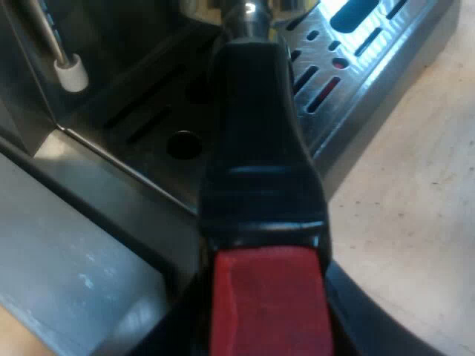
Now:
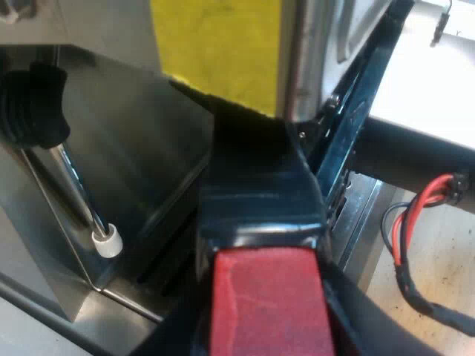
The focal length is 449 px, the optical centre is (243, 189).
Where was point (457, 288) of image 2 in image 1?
[444, 190]
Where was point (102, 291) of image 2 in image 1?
[65, 130]
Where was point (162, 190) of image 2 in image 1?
[141, 37]
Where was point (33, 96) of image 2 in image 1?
out of view
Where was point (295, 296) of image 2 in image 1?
moved
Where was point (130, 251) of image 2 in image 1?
[101, 97]
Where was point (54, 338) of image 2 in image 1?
[12, 169]
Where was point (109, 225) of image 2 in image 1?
[73, 55]
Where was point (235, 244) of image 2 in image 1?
moved
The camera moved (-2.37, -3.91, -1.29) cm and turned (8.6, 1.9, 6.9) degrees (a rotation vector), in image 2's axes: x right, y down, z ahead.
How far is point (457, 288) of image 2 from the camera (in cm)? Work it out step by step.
Same point in image 1: (444, 190)
Lens distortion: small
Without the rotation = (444, 190) rotated by (-8.6, -1.9, -6.9) degrees = (431, 234)
Parallax in y = 234 - 288 = -54 px
Pixels from centre = 234 - 189 = 45 px
Depth = (focal length · move down - pixels from centre · move ahead) / parallax = (449 · (-3.91) - 45 · (-1.29)) / (-54) = (-1755.59 - (-58.05)) / (-54) = -1697.54 / (-54) = 31.4 cm
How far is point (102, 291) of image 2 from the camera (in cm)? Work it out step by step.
Same point in image 1: (65, 130)
Lens distortion: small
Without the rotation = (65, 130) rotated by (-8.6, -1.9, -6.9) degrees = (47, 220)
Parallax in y = 220 - 291 = -71 px
Pixels from centre = 220 - 189 = 31 px
Depth = (focal length · move down - pixels from centre · move ahead) / parallax = (449 · (-3.91) - 31 · (-1.29)) / (-71) = (-1755.59 - (-39.99)) / (-71) = -1715.6 / (-71) = 24.2 cm
